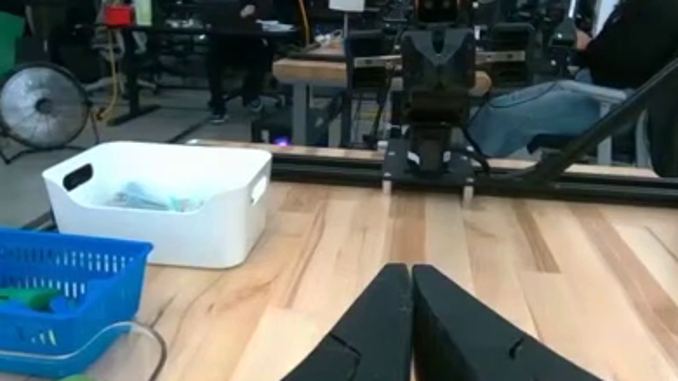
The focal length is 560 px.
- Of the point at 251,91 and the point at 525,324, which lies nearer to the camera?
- The point at 525,324.
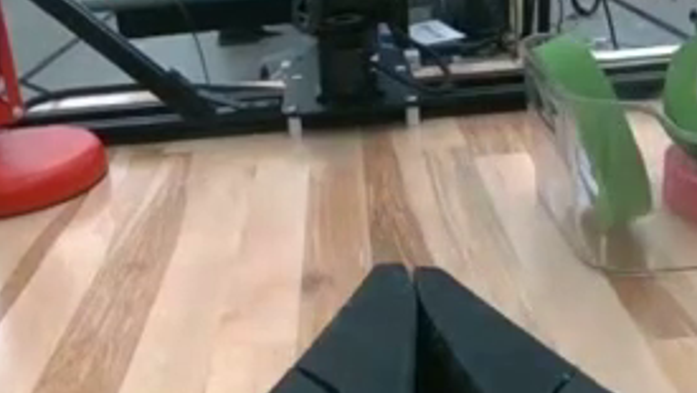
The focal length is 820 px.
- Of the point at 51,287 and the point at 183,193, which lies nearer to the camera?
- The point at 51,287.
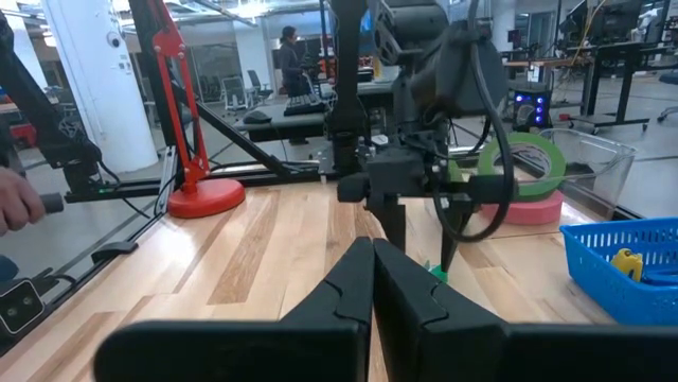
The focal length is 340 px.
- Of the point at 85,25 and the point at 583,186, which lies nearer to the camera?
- The point at 583,186.
